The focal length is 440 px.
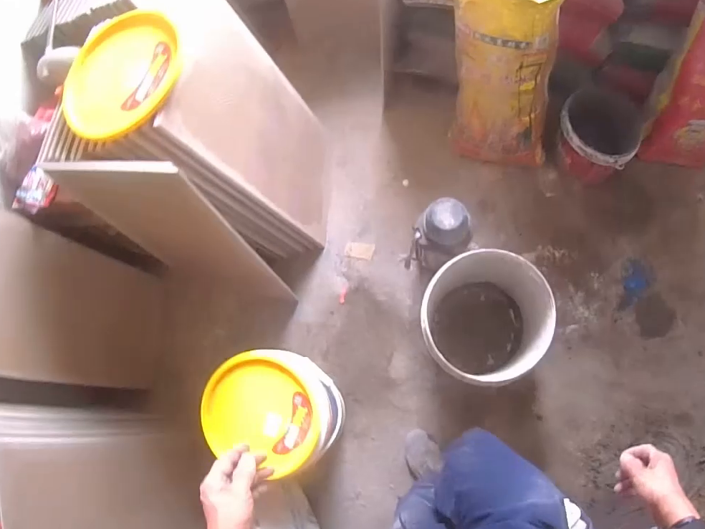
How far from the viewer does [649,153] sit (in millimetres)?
1140

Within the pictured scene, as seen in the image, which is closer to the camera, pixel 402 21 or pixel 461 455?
pixel 461 455

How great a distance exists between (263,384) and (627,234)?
3.771 ft

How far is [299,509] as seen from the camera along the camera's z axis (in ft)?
3.561

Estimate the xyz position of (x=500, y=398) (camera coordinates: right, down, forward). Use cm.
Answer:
(41.5, 38.1, 115.8)

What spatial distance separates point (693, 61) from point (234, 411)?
1.467 m

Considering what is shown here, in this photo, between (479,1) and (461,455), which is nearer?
(461,455)

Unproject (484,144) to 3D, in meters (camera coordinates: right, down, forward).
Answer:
(0.375, -0.344, 1.197)

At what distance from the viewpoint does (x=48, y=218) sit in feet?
3.018

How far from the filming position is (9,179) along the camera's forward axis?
87.7 centimetres

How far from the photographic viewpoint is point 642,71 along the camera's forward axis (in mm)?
996

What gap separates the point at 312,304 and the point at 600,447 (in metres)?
0.975

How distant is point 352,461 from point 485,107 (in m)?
1.053

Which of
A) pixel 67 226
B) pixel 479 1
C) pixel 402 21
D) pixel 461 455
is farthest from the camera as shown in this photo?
pixel 402 21

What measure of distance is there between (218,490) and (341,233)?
1017mm

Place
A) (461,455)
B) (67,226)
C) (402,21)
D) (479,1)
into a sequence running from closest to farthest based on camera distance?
(461,455)
(479,1)
(67,226)
(402,21)

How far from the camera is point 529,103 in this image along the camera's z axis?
41.99 inches

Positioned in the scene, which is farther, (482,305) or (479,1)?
(482,305)

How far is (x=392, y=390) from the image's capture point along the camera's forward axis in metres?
1.226

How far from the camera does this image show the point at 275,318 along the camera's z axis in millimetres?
1312

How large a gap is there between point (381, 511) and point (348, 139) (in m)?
1.183

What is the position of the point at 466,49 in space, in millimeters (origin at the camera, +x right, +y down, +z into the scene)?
(276, -535, 978)

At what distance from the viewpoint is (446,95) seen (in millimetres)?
1384
